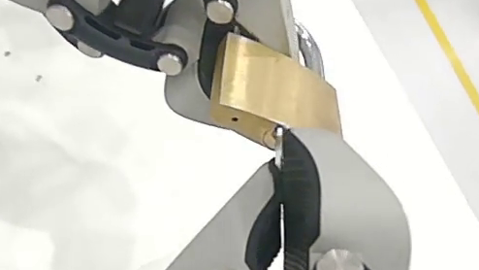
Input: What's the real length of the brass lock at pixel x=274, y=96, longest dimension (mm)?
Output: Around 44 millimeters long.
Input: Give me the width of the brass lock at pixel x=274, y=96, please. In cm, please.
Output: Something like 2.8 centimeters.
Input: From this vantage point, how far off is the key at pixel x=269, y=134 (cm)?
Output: Depth: 14.8 centimeters.
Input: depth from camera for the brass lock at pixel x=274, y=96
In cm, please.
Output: Its depth is about 14.4 centimeters.
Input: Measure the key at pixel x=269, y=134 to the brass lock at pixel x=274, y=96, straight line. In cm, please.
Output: Roughly 1.2 centimeters.
